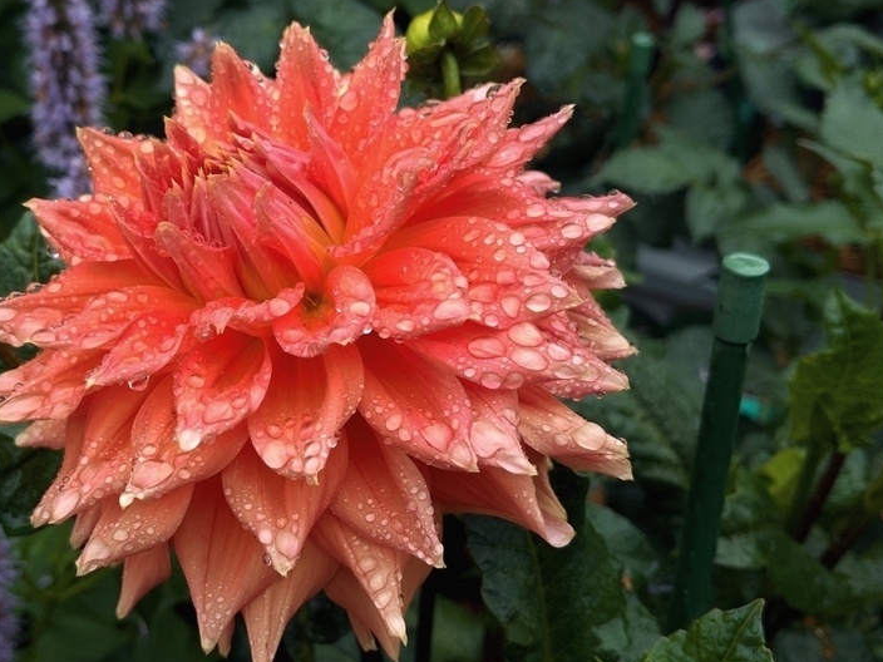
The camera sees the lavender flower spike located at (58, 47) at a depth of 0.755 metres.
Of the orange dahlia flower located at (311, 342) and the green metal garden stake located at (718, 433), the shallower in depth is the orange dahlia flower.
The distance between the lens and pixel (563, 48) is 0.990 metres.
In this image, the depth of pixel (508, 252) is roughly 0.455 metres.
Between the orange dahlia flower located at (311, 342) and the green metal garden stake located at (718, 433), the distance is 0.166 metres.
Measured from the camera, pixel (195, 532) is 0.461 metres away.
